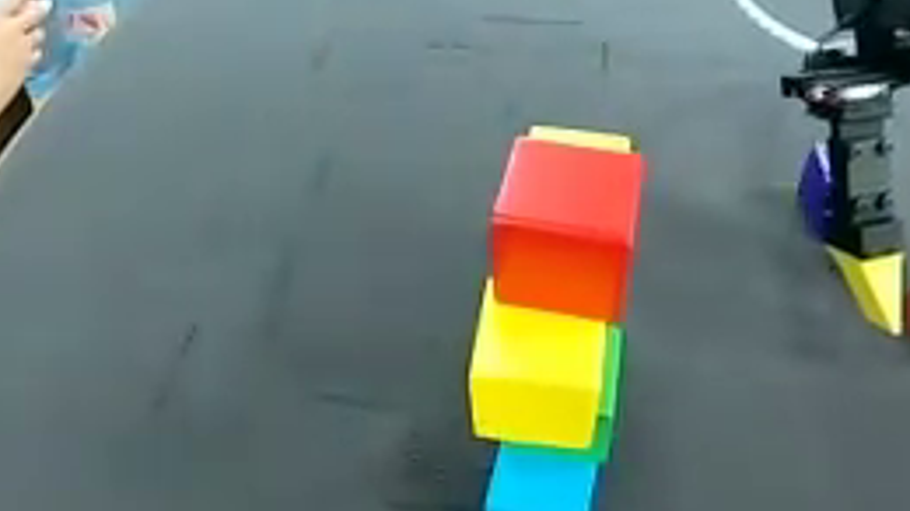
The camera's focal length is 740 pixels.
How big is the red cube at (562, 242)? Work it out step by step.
True span ≈ 3.8 cm
Endpoints: (552, 309), (576, 149)
Apparent span = √((576 − 552)² + (309 − 149)²) = 162 px
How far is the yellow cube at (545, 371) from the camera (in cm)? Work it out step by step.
True span ≈ 3.0 cm
Endpoints: (474, 359), (602, 381)
Apparent span = √((602 − 474)² + (381 − 359)²) = 130 px
Depth = focal length × true span / apparent span = 740 × 3.0 / 130 = 17.1 cm
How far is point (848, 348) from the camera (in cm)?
27.8
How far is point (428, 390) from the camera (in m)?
0.27
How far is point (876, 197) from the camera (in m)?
0.25
